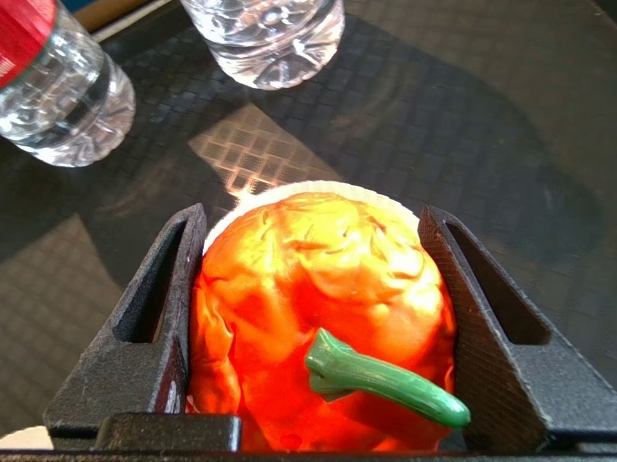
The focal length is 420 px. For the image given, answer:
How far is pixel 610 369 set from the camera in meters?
0.130

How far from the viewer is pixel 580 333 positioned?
0.442 ft

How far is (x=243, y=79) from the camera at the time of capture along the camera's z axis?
0.192m

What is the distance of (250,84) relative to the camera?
0.196m

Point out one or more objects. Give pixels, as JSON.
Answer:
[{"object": "white dish", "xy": [252, 199]}, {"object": "dark tray", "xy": [446, 115]}, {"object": "orange fruit", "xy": [317, 308]}]

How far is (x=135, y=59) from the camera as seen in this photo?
0.749ft

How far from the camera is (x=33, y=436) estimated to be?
15.6cm

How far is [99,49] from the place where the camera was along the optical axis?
19.0cm
